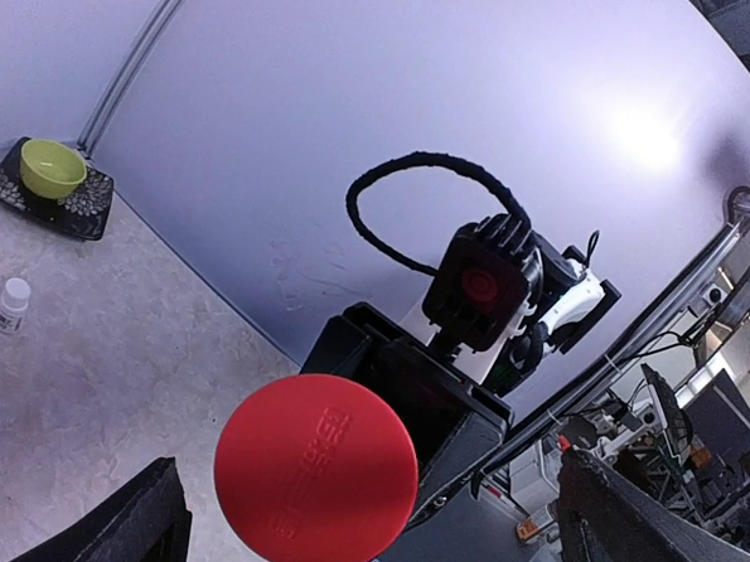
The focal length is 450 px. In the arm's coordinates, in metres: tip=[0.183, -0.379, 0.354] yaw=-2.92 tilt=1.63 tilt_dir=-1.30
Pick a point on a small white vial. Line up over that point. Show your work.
Small white vial: at (15, 294)
Where the gripper would land: (371, 484)
Error right in the image ≈ -0.227 m
Error up in the image ≈ 0.249 m
Image right, in the arm's axes = (cos(yaw), sin(yaw)) = (cos(-2.92), sin(-2.92)) = (-0.976, -0.220)
Image up, in the arm's axes = (-sin(yaw), cos(yaw)) = (0.220, -0.976)
Move = error right × image right + error up × image up = -0.227 × (-0.976, -0.220) + 0.249 × (0.220, -0.976) = (0.276, -0.193) m
Target = tip + move = (0.183, -0.379) + (0.276, -0.193) = (0.459, -0.572) m
Length of the move = √(0.276² + (-0.193)²) = 0.337 m
Already lined up (within 0.02 m)? 0.337 ≥ 0.02, so no
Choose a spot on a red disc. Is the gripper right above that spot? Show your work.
Red disc: at (318, 461)
Where the gripper would land: (371, 484)
Error right in the image ≈ -0.012 m
Error up in the image ≈ 0.005 m
Image right, in the arm's axes = (cos(yaw), sin(yaw)) = (cos(-2.92), sin(-2.92)) = (-0.976, -0.220)
Image up, in the arm's axes = (-sin(yaw), cos(yaw)) = (0.220, -0.976)
Move = error right × image right + error up × image up = -0.012 × (-0.976, -0.220) + 0.005 × (0.220, -0.976) = (0.013, -0.002) m
Target = tip + move = (0.183, -0.379) + (0.013, -0.002) = (0.196, -0.381) m
Length of the move = √(0.013² + (-0.002)²) = 0.013 m
Lined up (within 0.02 m)? 0.013 < 0.02, so yes
